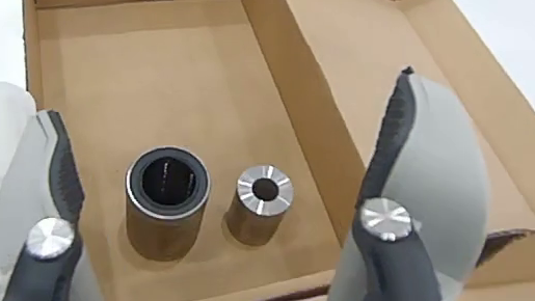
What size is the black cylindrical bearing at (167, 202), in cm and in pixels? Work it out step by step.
Physical span ~ 7.8 cm
Edges: (167, 146), (167, 260)
Span in pixels = 260 - 146 = 114 px
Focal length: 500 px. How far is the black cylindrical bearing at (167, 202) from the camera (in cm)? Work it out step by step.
Distance = focal length * physical span / span in pixels = 500 * 7.8 / 114 = 34.2 cm
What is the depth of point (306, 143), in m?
0.41
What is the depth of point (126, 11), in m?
0.48
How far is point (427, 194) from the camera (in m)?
0.10
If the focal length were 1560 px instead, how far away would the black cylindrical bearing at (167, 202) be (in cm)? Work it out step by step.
Distance = focal length * physical span / span in pixels = 1560 * 7.8 / 114 = 106.7 cm
